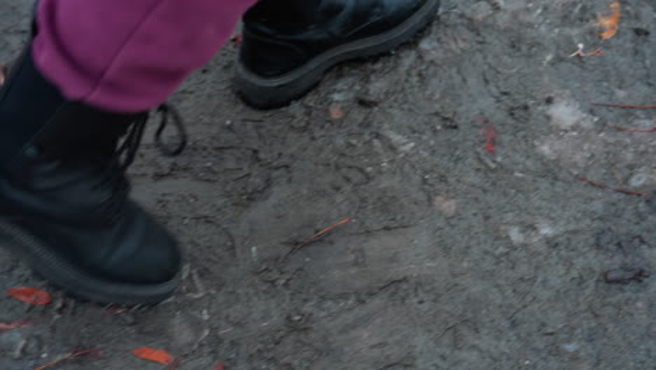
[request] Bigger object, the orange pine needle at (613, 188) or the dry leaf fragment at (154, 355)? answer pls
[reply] the orange pine needle
